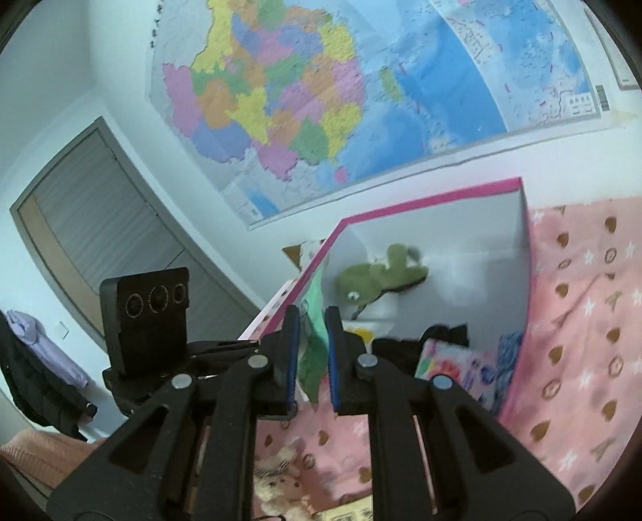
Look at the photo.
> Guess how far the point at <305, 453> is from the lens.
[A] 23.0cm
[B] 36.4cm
A
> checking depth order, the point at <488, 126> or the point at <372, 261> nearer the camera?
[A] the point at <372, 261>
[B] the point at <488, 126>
B
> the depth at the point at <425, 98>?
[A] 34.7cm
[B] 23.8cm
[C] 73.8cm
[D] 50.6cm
B
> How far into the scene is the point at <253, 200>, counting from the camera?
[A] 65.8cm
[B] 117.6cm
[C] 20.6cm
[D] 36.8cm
A
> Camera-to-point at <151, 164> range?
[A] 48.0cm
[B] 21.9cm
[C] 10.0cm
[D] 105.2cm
D
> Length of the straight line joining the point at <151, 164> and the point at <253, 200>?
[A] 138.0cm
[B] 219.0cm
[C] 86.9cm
C
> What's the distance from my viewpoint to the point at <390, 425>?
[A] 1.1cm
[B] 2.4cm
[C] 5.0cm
C
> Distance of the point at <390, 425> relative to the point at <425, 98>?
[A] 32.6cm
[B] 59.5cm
A
